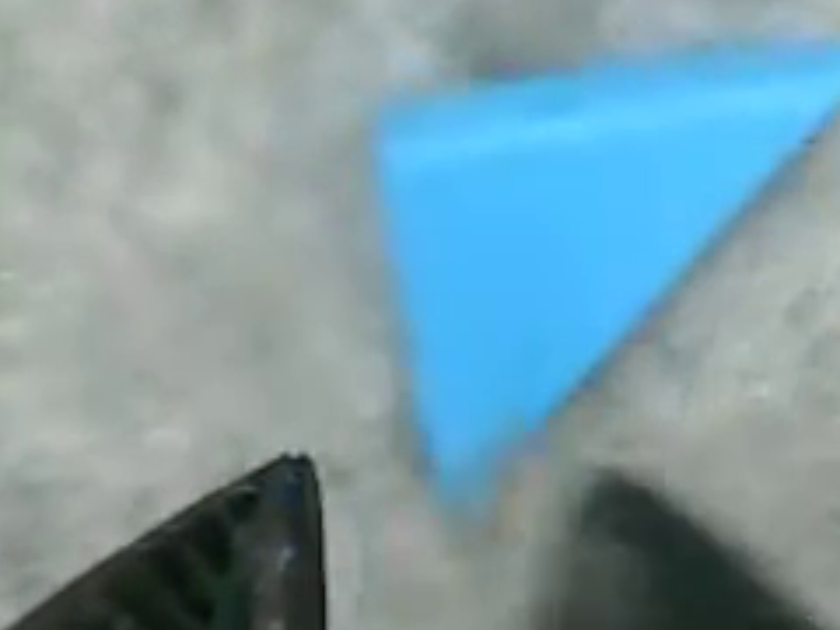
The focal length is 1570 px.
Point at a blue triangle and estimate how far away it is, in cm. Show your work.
Location: (568, 229)
Edges: (452, 91), (667, 292)
Apparent size = √((667 − 452)² + (292 − 91)²) = 294 px
Real size ≈ 2.2 cm
Depth = focal length × real size ÷ apparent size = 1570 × 2.2 ÷ 294 = 11.7 cm
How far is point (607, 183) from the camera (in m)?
0.115
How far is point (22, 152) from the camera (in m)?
0.123
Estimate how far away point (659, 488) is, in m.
0.134
